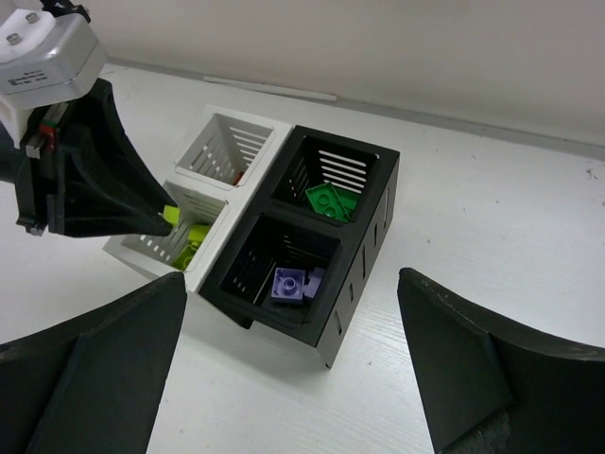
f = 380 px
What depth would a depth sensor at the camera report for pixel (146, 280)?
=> 46.4 centimeters.
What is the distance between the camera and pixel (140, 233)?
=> 30.6 centimeters.
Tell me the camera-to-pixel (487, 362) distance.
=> 7.6 centimeters.
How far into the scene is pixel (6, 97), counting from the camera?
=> 18.2 centimeters.
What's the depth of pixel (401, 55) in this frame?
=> 47.5 centimeters.
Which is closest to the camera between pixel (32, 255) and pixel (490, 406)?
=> Pixel (490, 406).
